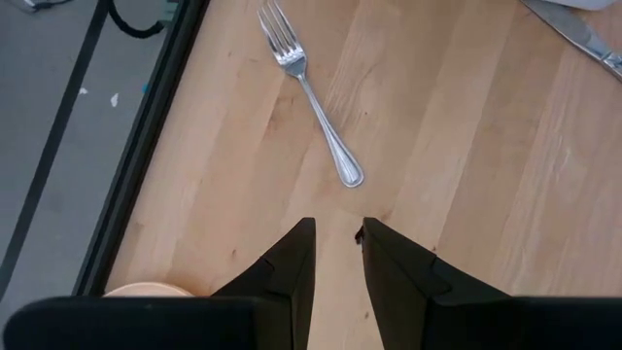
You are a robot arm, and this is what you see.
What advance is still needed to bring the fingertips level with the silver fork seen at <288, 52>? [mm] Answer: 242 mm
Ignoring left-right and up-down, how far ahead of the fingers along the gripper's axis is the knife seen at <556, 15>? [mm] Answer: 210 mm
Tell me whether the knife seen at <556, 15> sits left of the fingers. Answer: no
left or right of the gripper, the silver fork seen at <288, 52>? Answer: left
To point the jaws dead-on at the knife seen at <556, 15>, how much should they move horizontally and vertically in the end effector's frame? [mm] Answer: right by 202 mm, up by 97 mm
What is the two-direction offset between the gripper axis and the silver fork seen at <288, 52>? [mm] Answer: left by 36 mm, up by 67 mm
